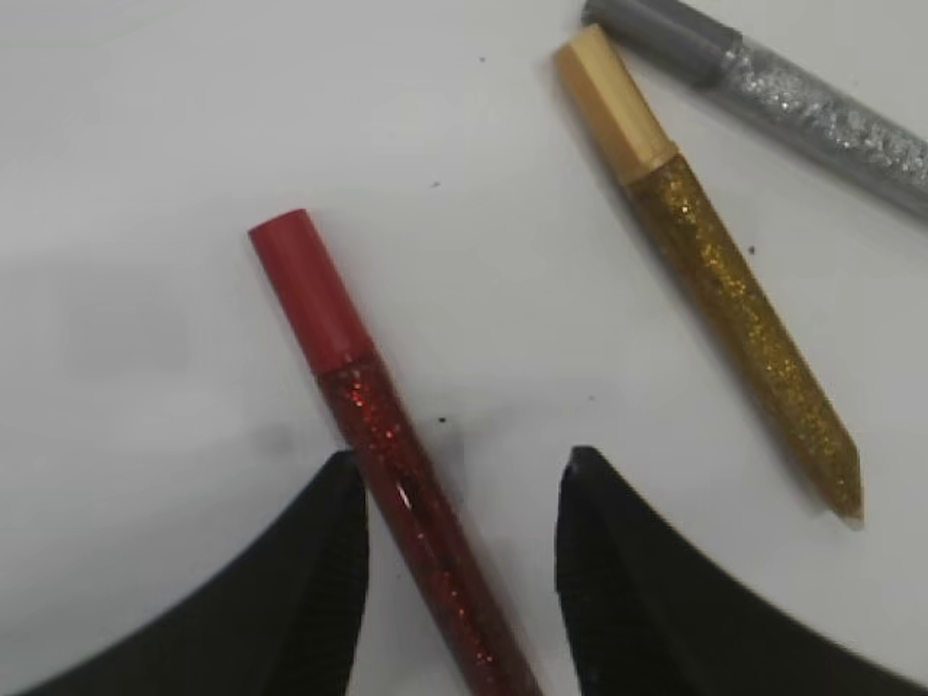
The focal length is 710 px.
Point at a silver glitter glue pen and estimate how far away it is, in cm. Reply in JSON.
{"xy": [761, 94], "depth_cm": 15.5}
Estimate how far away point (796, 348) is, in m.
0.16
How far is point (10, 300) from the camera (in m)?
0.14
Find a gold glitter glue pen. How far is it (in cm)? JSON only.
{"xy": [711, 267], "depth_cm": 15.5}
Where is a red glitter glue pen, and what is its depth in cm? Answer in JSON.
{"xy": [384, 451], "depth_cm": 14.3}
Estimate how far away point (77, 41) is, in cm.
13.9
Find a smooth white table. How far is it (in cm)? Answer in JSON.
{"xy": [176, 174], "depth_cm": 14.4}
